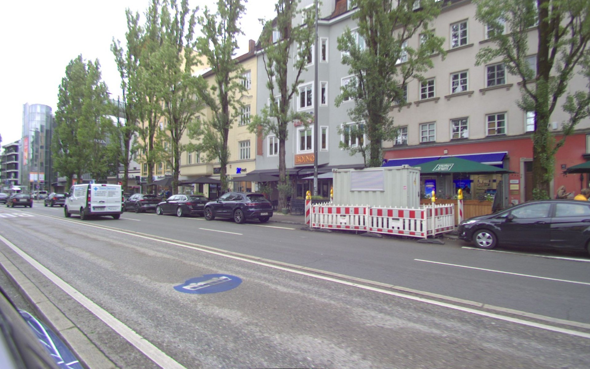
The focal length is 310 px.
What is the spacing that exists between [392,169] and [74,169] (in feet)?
173

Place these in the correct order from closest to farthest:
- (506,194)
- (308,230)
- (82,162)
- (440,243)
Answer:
(440,243) < (308,230) < (506,194) < (82,162)

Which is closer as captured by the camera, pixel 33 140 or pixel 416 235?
pixel 416 235

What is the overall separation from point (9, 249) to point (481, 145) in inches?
868

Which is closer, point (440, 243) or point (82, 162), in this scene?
point (440, 243)

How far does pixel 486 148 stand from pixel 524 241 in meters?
12.4

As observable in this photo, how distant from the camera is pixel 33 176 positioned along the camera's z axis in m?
76.8

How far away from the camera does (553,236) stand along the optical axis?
786cm

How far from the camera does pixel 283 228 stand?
14.4 m

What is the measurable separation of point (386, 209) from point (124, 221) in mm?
14144

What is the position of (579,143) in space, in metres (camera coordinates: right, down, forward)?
(15.00, -2.01, 15.89)

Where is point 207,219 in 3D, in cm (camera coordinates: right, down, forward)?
(-476, 199, 1750)

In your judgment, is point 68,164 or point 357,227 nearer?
point 357,227

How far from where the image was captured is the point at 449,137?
20.0 metres

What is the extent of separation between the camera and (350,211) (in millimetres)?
11845

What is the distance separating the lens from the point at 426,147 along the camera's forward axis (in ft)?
68.5

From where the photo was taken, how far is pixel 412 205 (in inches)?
429

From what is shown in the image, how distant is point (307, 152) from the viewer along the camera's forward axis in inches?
1052

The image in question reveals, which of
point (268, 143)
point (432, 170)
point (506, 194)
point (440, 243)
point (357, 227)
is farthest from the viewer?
point (268, 143)

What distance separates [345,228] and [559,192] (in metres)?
11.2

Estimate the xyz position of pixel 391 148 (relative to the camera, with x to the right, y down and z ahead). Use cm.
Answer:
(732, -249, 2233)

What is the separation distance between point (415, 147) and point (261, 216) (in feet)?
40.3

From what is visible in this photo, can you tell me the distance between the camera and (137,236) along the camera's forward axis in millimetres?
9522
